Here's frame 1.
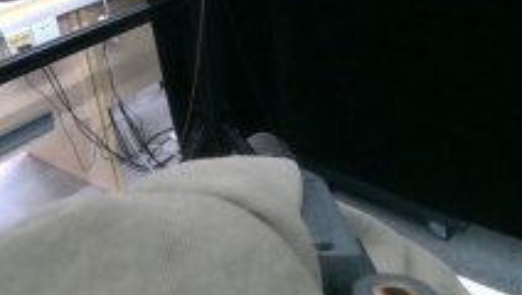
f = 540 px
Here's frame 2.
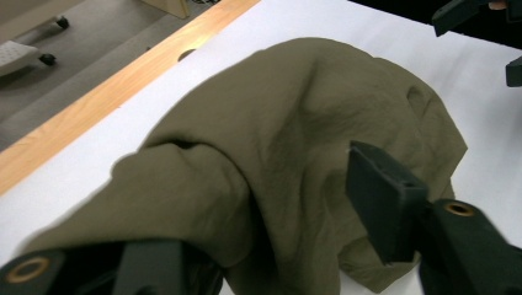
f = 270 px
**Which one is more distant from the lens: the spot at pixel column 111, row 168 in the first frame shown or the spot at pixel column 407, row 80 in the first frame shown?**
the spot at pixel column 111, row 168 in the first frame shown

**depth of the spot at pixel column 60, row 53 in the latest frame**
151 cm

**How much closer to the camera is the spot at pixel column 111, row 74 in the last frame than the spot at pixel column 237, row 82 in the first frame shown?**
32 cm

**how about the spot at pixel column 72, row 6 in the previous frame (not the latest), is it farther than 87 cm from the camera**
yes

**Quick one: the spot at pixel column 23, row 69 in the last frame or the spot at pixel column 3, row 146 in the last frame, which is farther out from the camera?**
the spot at pixel column 23, row 69 in the last frame

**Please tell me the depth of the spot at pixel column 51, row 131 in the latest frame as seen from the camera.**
39 cm

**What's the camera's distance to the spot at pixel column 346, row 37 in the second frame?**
41 cm

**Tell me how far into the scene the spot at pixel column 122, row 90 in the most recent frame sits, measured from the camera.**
42 cm

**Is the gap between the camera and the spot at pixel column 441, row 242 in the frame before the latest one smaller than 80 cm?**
no

